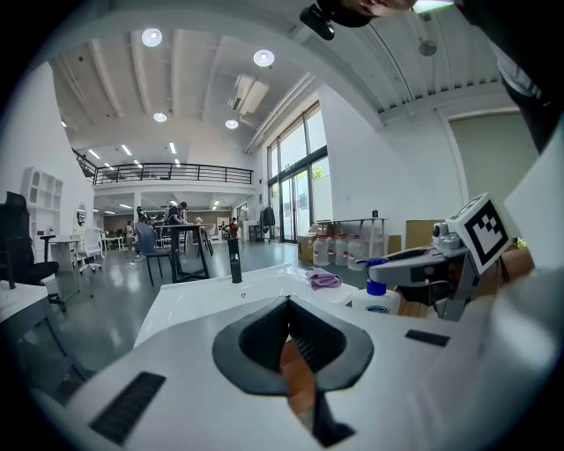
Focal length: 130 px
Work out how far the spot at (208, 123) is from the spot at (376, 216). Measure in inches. Around 301.3 inches
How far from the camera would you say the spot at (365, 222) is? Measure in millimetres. Around 2147 millimetres
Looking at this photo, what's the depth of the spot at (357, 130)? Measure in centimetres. Around 205.7 centimetres
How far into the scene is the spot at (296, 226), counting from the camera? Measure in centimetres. Around 439.4 centimetres
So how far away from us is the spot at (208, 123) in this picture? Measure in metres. Around 4.906 metres
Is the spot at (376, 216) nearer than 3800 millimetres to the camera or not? Yes
